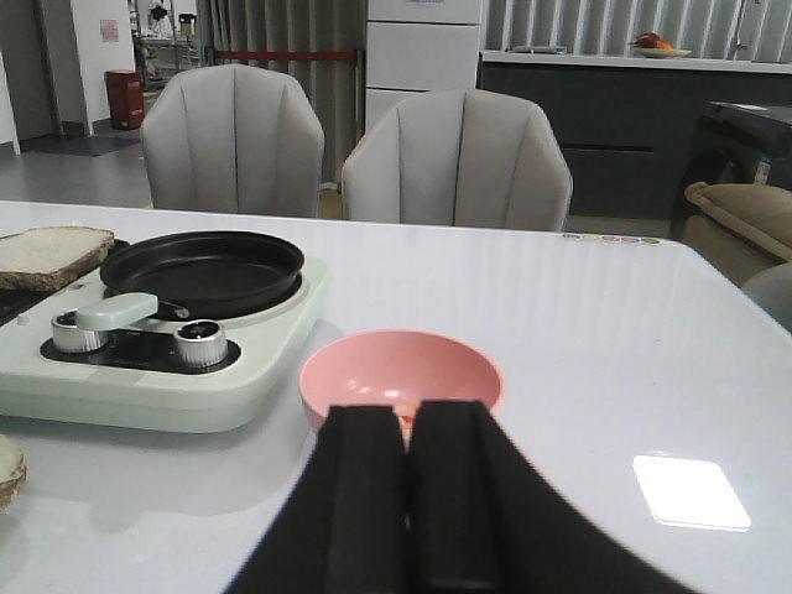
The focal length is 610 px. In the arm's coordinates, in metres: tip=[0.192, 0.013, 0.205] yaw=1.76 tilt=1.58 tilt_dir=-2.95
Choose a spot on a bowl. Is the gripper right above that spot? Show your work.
Bowl: pixel (391, 368)
Where the gripper would land: (408, 450)
Error right in the picture ≈ -0.006 m
Error up in the picture ≈ 0.293 m
Picture right, in the arm's axes = (cos(yaw), sin(yaw)) = (cos(1.76), sin(1.76)) = (-0.188, 0.982)
Picture up, in the arm's axes = (-sin(yaw), cos(yaw)) = (-0.982, -0.188)
Move = error right × picture right + error up × picture up = -0.006 × (-0.188, 0.982) + 0.293 × (-0.982, -0.188) = (-0.287, -0.061) m
Goal = tip + move = (0.192, 0.013) + (-0.287, -0.061) = (-0.095, -0.048) m
Length of the move = √((-0.287)² + (-0.061)²) = 0.293 m
Lined up (within 0.02 m)? 0.293 ≥ 0.02, so no
